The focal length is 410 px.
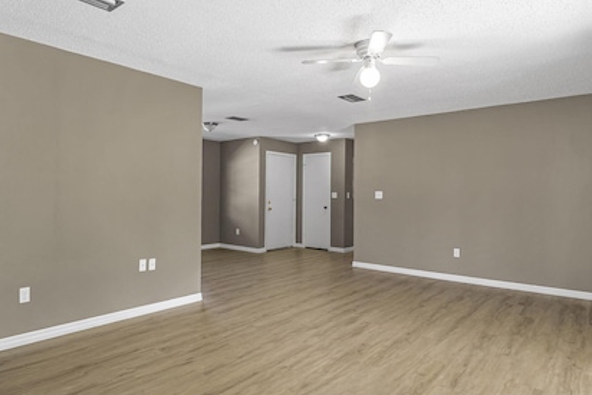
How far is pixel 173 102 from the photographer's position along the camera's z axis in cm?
430

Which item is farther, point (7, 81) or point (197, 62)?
point (197, 62)

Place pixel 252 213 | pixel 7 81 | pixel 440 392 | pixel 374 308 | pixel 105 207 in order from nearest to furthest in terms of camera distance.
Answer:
pixel 440 392
pixel 7 81
pixel 105 207
pixel 374 308
pixel 252 213

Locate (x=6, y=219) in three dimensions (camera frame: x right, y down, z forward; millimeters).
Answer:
(-2265, 168, 3031)

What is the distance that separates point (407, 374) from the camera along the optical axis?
283 centimetres

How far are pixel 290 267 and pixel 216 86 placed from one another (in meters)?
3.34

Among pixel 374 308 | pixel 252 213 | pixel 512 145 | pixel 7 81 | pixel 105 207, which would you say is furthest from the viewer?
pixel 252 213

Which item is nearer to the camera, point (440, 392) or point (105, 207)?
point (440, 392)

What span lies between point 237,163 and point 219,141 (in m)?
0.72

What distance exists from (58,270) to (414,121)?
16.9ft

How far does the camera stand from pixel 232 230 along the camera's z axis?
8.82m

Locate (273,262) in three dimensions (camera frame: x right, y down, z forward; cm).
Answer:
(-42, 116, 724)

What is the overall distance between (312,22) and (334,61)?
57cm

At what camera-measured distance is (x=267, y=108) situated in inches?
223

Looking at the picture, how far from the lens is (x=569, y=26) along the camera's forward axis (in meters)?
3.04

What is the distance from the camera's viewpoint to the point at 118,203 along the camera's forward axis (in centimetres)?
381

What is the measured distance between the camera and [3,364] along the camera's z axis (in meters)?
2.75

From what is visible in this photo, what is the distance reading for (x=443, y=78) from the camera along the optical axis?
4277mm

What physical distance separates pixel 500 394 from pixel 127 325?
303 cm

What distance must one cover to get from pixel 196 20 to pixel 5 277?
2447 millimetres

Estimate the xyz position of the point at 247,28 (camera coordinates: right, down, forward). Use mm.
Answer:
(-365, -1251, 2999)

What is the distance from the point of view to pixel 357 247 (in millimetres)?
6846

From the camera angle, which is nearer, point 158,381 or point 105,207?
point 158,381
